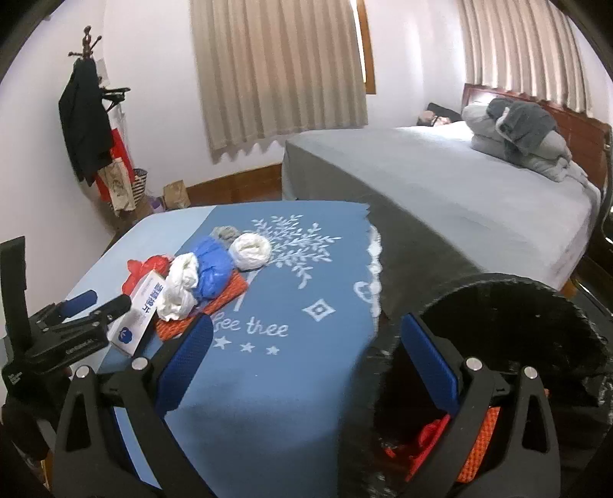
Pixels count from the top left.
Ranking the spot at (310, 210) and the spot at (245, 191) by depth, the farther comes out as the spot at (245, 191).
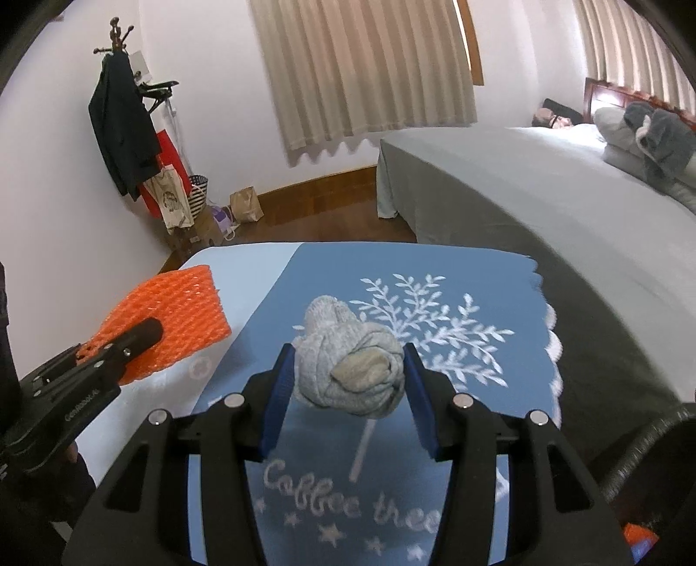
Ranking the spot at (544, 230) and the spot at (141, 246) by depth, the farther comes out as the spot at (141, 246).
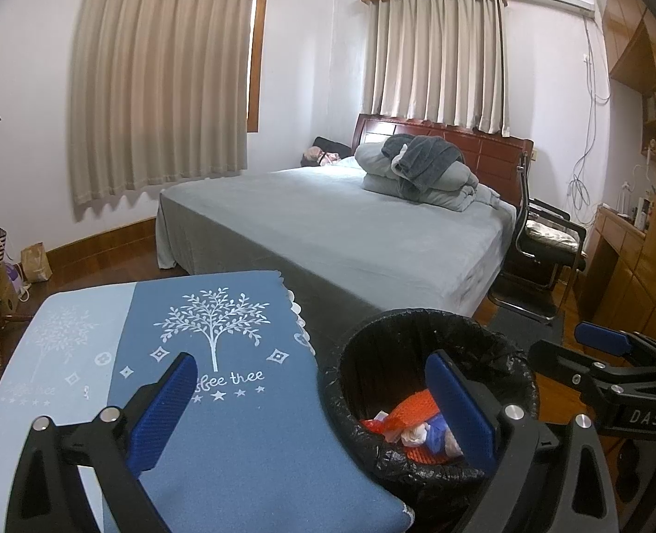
Ranking the spot at (346, 503) and the spot at (128, 424) by depth, the farther comes out as the spot at (346, 503).
